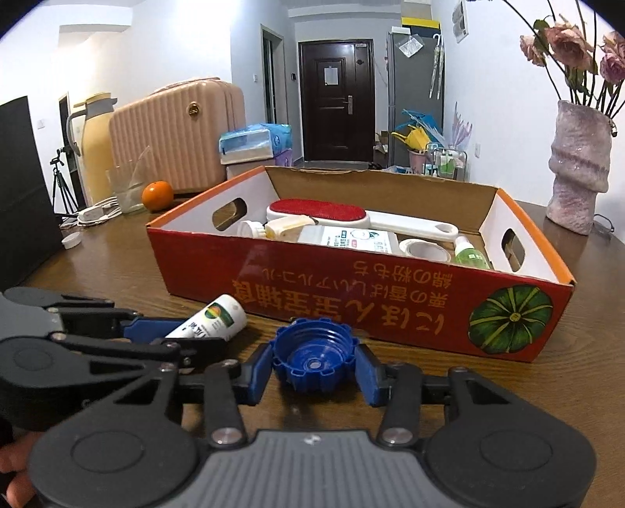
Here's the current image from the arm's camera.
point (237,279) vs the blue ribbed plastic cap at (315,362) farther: point (237,279)
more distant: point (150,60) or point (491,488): point (150,60)
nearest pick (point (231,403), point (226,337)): point (231,403)
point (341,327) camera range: 161 mm
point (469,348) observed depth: 174 mm
